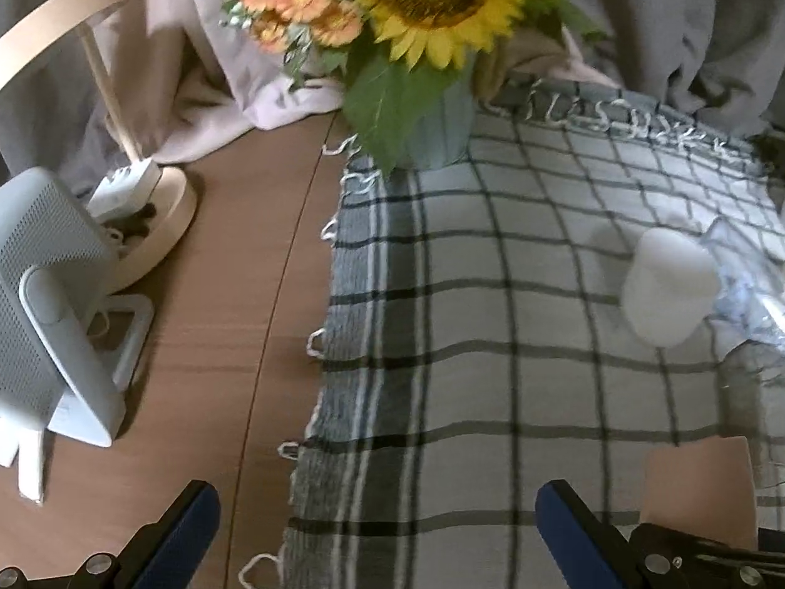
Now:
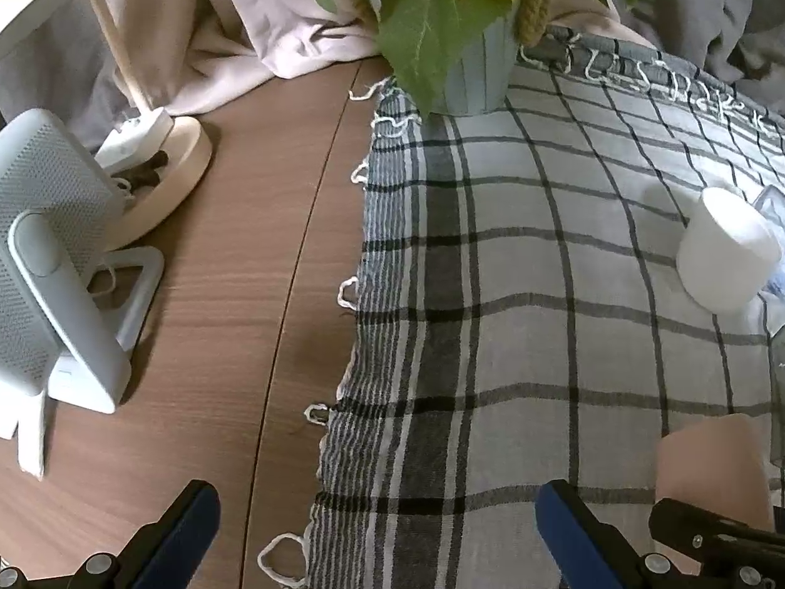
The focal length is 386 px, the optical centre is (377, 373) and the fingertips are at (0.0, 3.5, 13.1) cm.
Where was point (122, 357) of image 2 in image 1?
[117, 396]
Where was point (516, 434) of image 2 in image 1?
[462, 465]
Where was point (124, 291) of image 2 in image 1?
[118, 334]
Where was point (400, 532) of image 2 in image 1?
[361, 551]
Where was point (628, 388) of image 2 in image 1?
[569, 421]
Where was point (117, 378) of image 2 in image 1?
[113, 415]
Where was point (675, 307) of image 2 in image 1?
[618, 344]
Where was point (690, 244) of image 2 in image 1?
[632, 283]
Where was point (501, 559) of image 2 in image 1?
[451, 574]
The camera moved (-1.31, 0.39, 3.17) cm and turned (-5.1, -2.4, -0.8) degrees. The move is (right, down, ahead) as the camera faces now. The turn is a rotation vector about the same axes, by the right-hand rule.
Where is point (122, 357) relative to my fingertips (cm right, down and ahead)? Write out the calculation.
In image 1: (117, 396)
Lens distortion: too large to triangulate
Estimated depth ≈ 21.6 cm
Right of the camera ≈ -17.0 cm
Down from the camera ≈ -1.1 cm
From the fingertips = (right, down, depth) − fingertips = (-17.0, -1.1, 21.6) − (0.0, 3.5, 13.1) = (-17.0, -4.6, 8.5) cm
Between the fingers? no
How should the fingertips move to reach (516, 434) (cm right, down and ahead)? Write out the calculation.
In image 1: (462, 465)
Lens distortion: too large to triangulate
Estimated depth ≈ 18.7 cm
Right of the camera ≈ 7.1 cm
Down from the camera ≈ 3.1 cm
From the fingertips = (right, down, depth) − fingertips = (7.1, 3.1, 18.7) − (0.0, 3.5, 13.1) = (7.1, -0.4, 5.6) cm
Between the fingers? no
